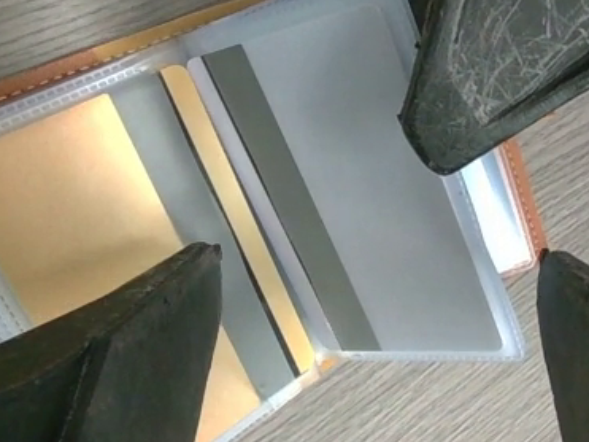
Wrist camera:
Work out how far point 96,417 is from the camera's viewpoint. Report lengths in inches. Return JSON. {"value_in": 3.6}
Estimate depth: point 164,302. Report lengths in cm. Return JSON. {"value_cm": 11.7}
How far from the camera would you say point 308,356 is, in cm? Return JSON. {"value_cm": 18.4}
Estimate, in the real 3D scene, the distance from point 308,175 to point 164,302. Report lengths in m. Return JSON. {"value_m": 0.053}
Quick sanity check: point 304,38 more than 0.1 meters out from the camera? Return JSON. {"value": true}
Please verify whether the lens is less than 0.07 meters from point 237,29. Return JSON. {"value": false}
